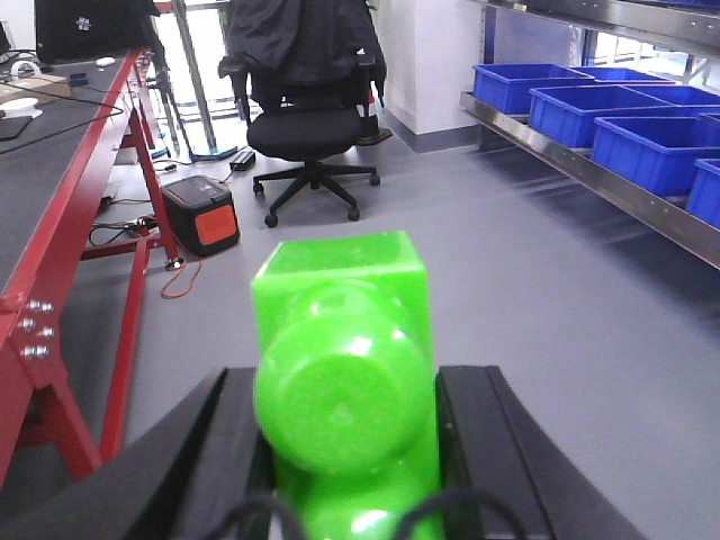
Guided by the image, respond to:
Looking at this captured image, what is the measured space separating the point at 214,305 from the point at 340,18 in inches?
54.82

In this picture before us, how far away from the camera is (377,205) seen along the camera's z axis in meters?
2.66

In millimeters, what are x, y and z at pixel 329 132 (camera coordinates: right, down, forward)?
(-76, -473, 2377)

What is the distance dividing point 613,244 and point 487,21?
4.211 feet

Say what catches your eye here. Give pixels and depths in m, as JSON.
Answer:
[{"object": "bright green block", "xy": [343, 336], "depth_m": 0.086}, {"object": "conveyor", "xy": [45, 156], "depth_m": 1.308}]

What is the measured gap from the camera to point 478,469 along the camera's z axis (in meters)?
0.08

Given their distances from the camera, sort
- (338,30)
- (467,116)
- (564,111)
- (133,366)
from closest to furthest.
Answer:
(133,366), (564,111), (338,30), (467,116)

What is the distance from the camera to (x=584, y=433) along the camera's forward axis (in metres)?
1.48

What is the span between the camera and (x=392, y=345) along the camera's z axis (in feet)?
0.29

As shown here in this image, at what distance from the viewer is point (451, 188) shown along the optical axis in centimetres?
274.2

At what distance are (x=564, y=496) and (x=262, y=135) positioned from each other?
2411 millimetres

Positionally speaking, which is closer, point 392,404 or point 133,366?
point 392,404

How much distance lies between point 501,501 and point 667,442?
164.2cm

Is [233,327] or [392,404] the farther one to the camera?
[233,327]

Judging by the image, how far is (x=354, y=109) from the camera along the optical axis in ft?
8.56

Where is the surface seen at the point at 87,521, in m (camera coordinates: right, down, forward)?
(-0.032, 0.034, 0.070)

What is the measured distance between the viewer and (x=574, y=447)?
1441 mm

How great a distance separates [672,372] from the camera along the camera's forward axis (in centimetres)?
163.6
